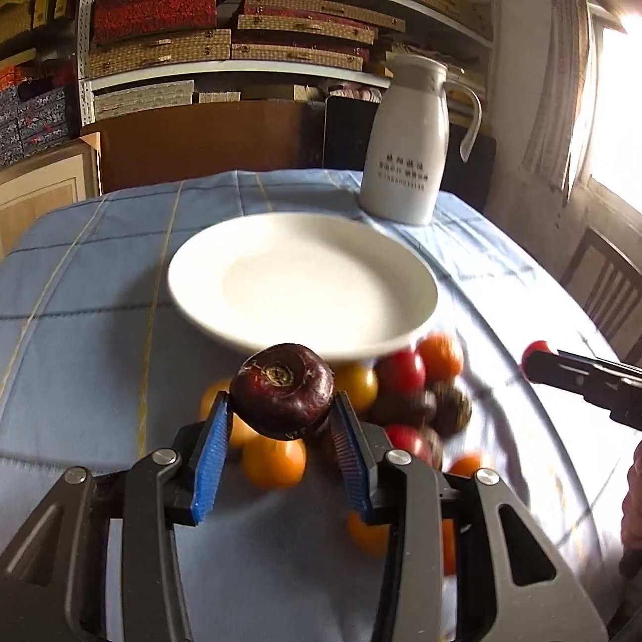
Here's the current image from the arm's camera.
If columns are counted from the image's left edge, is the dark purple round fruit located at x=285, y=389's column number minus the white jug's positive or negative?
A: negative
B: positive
A: negative
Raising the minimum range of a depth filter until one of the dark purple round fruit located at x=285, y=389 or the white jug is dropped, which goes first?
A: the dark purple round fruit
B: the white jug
A: the dark purple round fruit
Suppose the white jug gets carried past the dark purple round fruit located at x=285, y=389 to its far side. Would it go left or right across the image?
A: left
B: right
A: left
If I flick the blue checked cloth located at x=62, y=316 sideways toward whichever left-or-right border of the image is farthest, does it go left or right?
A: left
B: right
B: right
